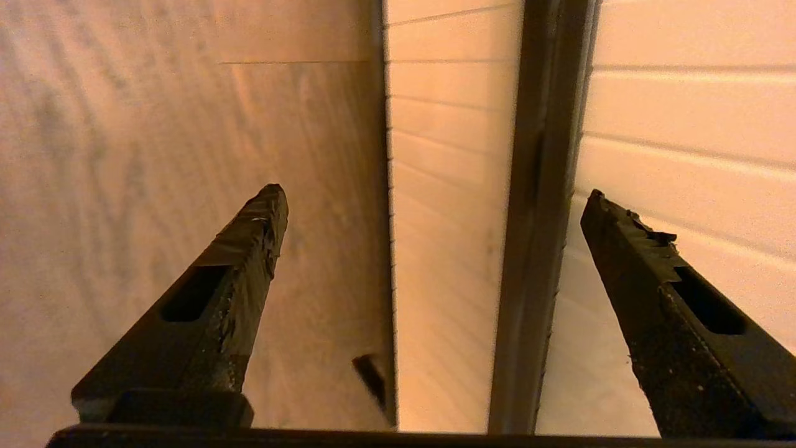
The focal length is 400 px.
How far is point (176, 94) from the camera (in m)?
0.314
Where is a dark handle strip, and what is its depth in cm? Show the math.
Location: (537, 218)
Edges: (506, 212), (567, 220)
Apparent size = sqrt((567 - 506)^2 + (220 - 212)^2) = 62 px
True size ≈ 2.5 cm
Depth = focal length * true size / apparent size = 400 * 2.5 / 62 = 16.1 cm
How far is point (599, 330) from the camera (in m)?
0.151
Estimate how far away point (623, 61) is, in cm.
12.3
